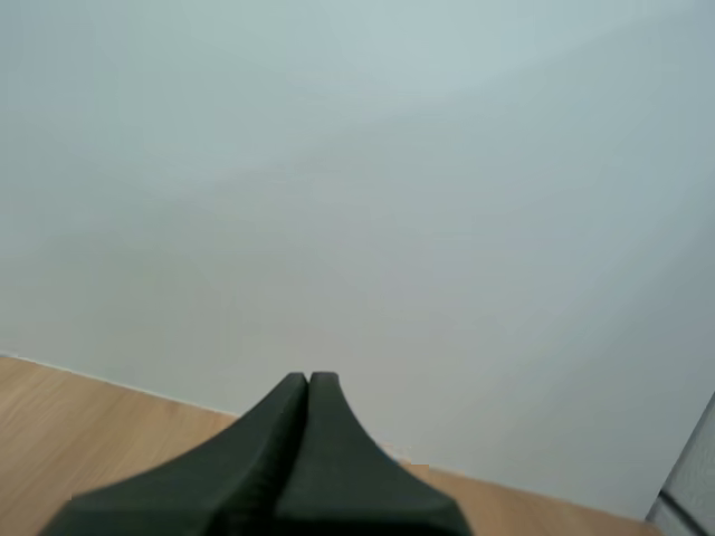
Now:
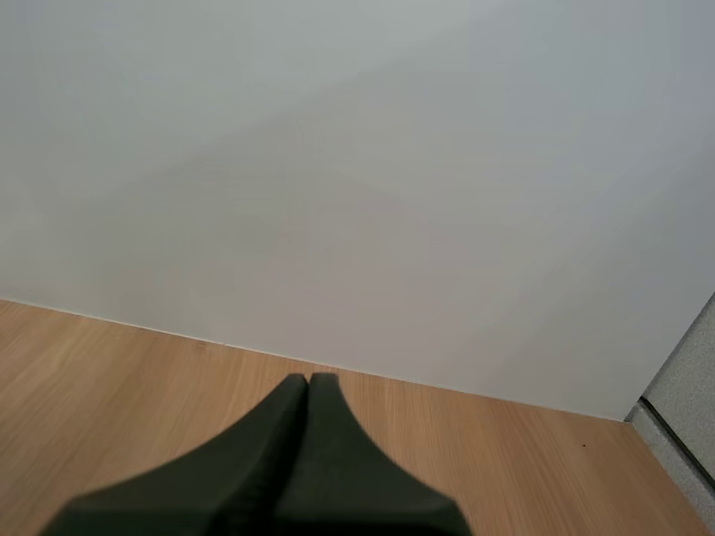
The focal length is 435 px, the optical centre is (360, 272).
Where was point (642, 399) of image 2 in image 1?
[663, 494]
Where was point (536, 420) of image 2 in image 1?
[549, 512]
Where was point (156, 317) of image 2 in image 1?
[127, 370]
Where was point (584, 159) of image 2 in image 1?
[589, 219]
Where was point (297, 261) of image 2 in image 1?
[292, 312]
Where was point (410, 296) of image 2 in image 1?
[411, 357]
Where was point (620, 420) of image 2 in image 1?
[641, 519]
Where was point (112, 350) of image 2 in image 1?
[69, 402]
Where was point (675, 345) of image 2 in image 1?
[692, 427]
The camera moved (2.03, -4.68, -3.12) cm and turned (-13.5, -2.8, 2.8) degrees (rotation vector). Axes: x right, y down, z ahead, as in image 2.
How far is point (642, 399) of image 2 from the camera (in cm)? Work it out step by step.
In image 1: (663, 494)
Lens distortion: small
Without the rotation = (663, 494) rotated by (13.5, 2.8, -2.8) degrees = (676, 368)
Shift in x = 676 - 642 = 34 px
Pixels from centre = 676 - 360 = 316 px
Depth = (focal length · move right - pixels from centre · move ahead) / shift = (435 · 2.03 - 316 · (-3.12)) / 34 = (883.05 - (-985.92)) / 34 = 1868.97 / 34 = 55.0 cm
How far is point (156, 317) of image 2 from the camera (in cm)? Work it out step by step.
In image 1: (127, 370)
Lens distortion: small
Without the rotation = (127, 370) rotated by (13.5, 2.8, -2.8) degrees = (162, 275)
Shift in y = 275 - 317 = -42 px
Pixels from centre = 275 - 272 = 3 px
Depth = (focal length · move down - pixels from centre · move ahead) / shift = (435 · (-4.68) - 3 · (-3.12)) / (-42) = (-2035.8 - (-9.36)) / (-42) = -2026.44 / (-42) = 48.2 cm
